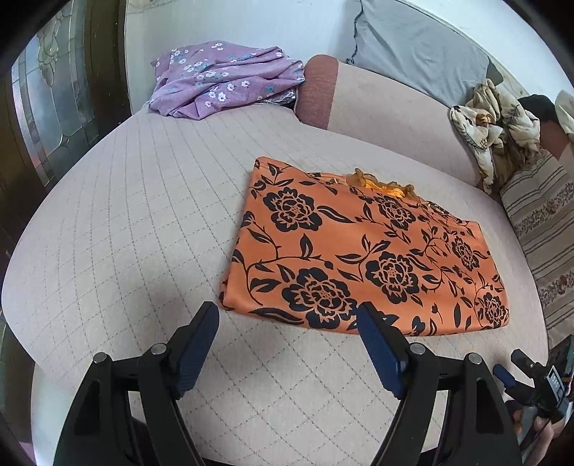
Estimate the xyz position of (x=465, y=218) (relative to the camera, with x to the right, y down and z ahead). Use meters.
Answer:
(0.428, -0.063, 0.400)

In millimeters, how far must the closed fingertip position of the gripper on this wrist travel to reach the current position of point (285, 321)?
77

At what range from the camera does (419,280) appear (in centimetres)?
24.8

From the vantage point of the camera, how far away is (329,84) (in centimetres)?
45.0

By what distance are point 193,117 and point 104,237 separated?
370mm

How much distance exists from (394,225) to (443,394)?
0.814 feet

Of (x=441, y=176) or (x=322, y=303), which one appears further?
(x=441, y=176)

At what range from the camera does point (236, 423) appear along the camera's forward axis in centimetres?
14.2

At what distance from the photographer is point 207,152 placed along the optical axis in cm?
36.3

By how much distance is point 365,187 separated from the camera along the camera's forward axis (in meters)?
0.366

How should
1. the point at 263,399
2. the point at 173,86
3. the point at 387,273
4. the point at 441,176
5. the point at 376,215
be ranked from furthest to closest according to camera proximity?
the point at 441,176, the point at 173,86, the point at 376,215, the point at 387,273, the point at 263,399

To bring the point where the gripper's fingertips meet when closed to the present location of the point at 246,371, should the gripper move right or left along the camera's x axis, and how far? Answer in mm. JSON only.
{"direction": "left", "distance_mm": 37}

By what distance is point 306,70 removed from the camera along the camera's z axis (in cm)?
46.1

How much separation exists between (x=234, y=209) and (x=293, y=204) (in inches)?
3.16

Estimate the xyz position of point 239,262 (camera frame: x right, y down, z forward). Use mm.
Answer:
(-47, 18, 218)

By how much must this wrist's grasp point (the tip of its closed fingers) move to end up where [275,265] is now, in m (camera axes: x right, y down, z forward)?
(-0.012, -0.014, 0.098)

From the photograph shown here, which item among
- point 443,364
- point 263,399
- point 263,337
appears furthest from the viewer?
point 263,337

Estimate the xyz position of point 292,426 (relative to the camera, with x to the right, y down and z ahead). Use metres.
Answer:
(0.005, 0.163, 0.149)

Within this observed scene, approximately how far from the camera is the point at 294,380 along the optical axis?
0.586 ft

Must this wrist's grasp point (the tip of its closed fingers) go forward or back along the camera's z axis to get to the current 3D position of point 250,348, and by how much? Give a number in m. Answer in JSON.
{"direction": "forward", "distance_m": 0.061}

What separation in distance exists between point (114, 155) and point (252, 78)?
1.256ft

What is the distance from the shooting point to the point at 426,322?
21.3 centimetres

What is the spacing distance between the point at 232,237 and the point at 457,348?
0.343 meters

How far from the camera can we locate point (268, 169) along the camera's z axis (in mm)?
319

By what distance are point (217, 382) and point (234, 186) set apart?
26.2 centimetres

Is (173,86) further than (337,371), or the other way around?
(173,86)

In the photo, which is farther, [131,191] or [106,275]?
[131,191]
